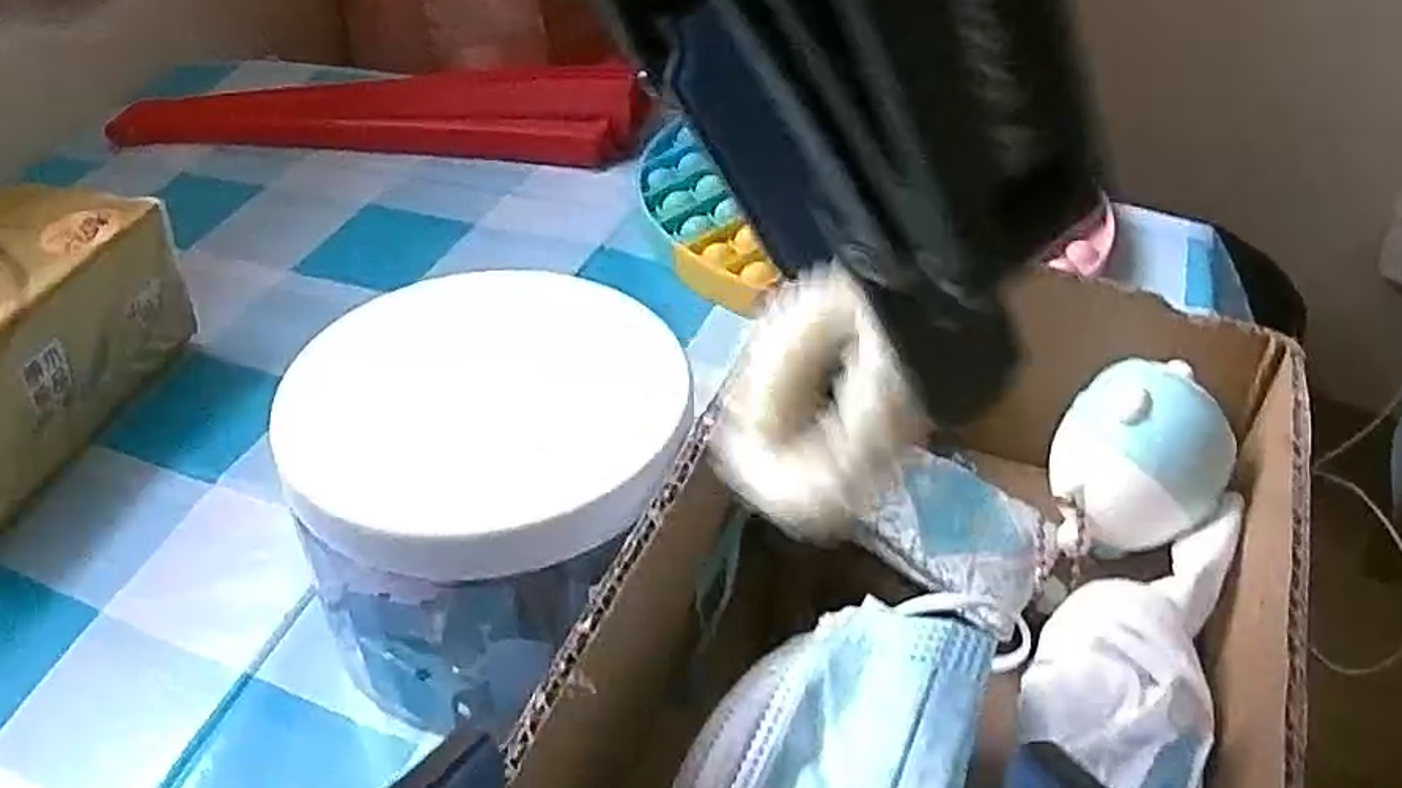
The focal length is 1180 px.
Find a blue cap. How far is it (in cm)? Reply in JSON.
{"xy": [1149, 442], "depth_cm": 27.6}
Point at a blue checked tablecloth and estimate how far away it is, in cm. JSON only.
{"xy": [95, 592], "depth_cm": 29.7}
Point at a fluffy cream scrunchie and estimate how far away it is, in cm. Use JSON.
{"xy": [803, 403], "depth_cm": 18.4}
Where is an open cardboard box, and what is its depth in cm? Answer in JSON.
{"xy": [1283, 513], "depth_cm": 24.8}
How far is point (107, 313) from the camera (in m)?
0.33
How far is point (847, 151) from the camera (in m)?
0.11
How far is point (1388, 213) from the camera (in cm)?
107.1
